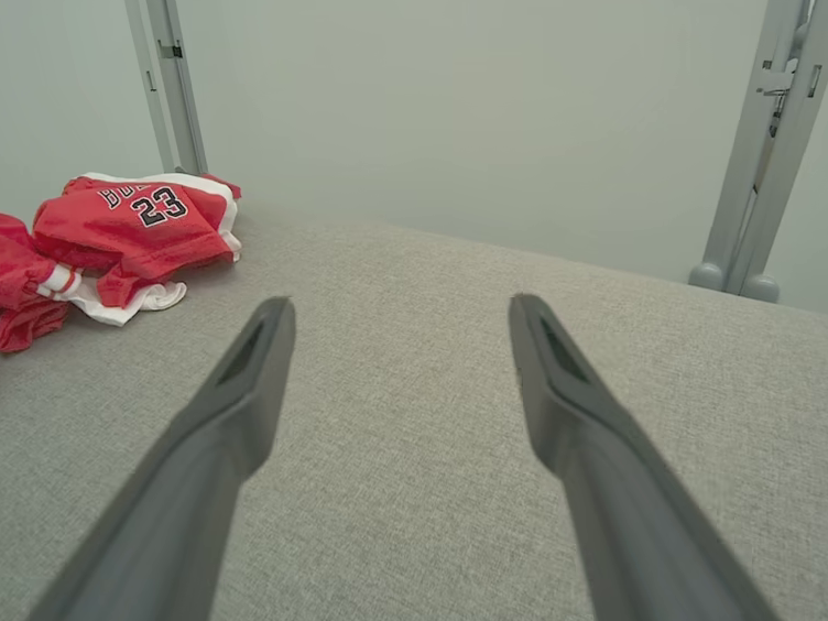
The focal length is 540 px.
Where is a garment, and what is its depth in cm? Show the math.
Pixel: (130, 228)
Edge pixels: (137, 178), (137, 295)
Apparent span = 295 - 178 = 117 px
Physical span ≈ 9.5 cm
Distance = focal length × physical span / apparent span = 540 × 9.5 / 117 = 43.8 cm
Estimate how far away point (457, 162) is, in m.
0.862
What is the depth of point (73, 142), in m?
0.873
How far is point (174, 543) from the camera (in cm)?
6.2
